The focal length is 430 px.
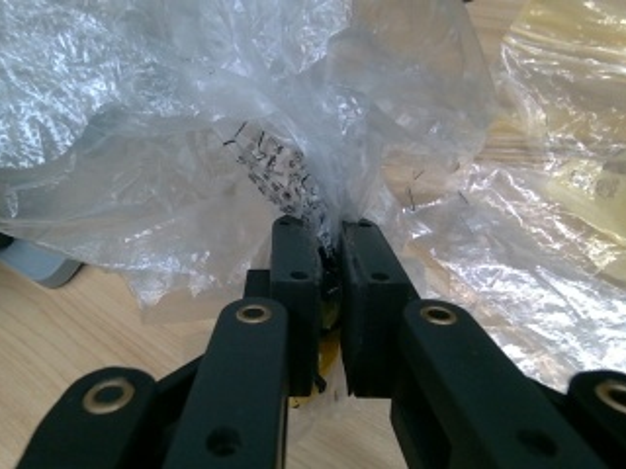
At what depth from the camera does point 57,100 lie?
11.2 cm

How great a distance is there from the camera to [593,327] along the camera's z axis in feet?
0.591

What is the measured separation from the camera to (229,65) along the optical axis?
114 mm

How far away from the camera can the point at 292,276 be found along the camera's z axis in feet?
0.266

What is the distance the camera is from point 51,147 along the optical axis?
111 mm

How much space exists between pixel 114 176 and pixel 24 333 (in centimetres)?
13.9

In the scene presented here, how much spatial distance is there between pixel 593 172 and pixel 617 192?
0.016 meters

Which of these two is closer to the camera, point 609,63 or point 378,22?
point 378,22

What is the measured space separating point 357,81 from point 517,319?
0.127 m

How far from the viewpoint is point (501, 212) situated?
0.724ft

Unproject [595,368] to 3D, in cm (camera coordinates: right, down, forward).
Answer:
(10.9, 5.2, 17.1)

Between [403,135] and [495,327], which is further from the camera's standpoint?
[495,327]

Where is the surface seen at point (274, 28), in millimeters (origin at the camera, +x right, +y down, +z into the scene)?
(-11, -57, 116)

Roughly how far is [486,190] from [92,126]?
0.192 m

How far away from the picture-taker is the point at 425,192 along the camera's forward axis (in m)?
0.232

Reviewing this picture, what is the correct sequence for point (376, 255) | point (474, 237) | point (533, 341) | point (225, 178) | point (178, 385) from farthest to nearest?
point (474, 237), point (533, 341), point (225, 178), point (376, 255), point (178, 385)

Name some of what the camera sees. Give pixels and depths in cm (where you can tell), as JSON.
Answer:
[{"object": "yellowish crinkled plastic bag", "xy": [603, 147], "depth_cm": 22.2}, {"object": "crumpled clear plastic wrapper", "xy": [196, 127]}]

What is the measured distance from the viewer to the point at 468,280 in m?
0.198
